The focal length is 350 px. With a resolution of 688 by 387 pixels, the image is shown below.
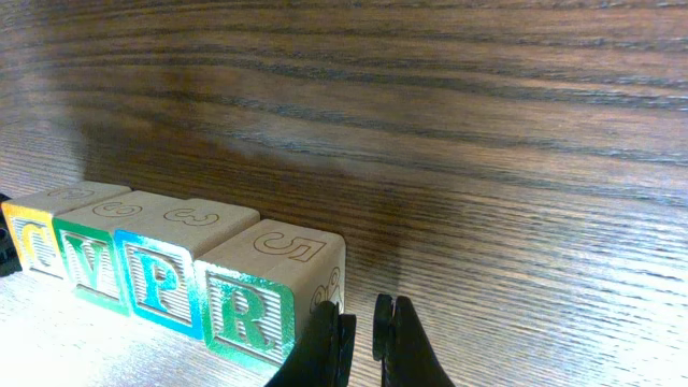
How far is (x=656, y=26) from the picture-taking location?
0.065 m

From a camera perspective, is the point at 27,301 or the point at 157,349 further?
the point at 27,301

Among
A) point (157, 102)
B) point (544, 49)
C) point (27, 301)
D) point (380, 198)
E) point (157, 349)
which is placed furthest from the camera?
point (27, 301)

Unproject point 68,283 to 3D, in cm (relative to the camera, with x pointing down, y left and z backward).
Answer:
(3.1, 9.3, -11.8)

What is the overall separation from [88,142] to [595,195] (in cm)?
17.3

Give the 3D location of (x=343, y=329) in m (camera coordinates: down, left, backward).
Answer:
(0.034, -0.001, -0.087)

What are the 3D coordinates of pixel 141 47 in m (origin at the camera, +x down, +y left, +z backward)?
(-0.049, 0.067, -0.116)

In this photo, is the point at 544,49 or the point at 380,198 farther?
the point at 380,198

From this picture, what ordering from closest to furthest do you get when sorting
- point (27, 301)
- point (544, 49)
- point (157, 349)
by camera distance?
1. point (544, 49)
2. point (157, 349)
3. point (27, 301)

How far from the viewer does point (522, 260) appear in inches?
3.44

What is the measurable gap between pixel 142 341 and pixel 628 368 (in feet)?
0.628

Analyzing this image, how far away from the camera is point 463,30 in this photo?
0.078 m

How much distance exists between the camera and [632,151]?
0.236 feet

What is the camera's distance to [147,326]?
0.165m

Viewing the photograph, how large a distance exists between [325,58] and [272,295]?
6.2 cm

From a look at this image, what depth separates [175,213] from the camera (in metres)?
0.113

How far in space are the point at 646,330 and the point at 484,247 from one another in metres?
0.040

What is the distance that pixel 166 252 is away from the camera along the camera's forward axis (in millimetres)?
93

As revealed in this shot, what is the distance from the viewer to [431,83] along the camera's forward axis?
0.275 feet

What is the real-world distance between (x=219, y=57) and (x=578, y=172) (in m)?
0.101

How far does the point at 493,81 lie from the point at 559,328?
65mm

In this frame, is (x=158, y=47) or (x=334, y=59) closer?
(x=334, y=59)

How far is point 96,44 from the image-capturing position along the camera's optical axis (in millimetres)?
124
